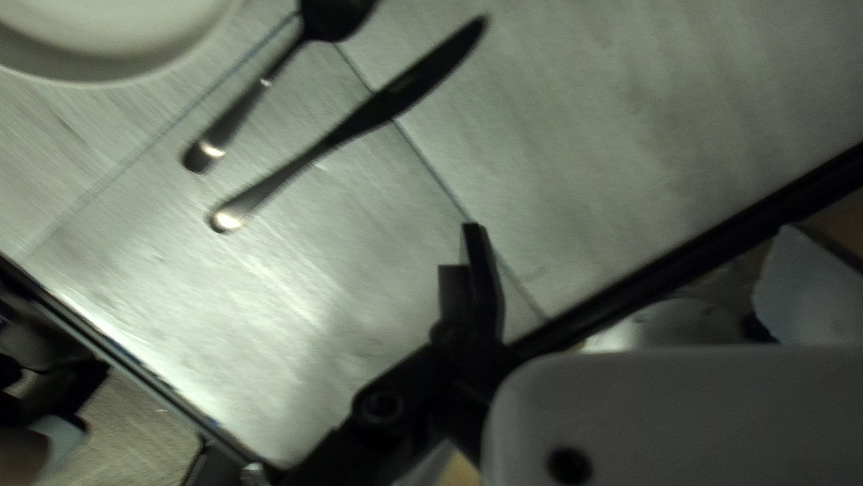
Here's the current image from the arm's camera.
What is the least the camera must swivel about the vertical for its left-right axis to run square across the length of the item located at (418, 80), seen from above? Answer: 59 deg
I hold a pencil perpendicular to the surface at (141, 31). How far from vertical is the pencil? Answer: 3 deg
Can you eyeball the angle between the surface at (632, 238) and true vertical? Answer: 90 deg
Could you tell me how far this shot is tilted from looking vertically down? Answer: 27 deg
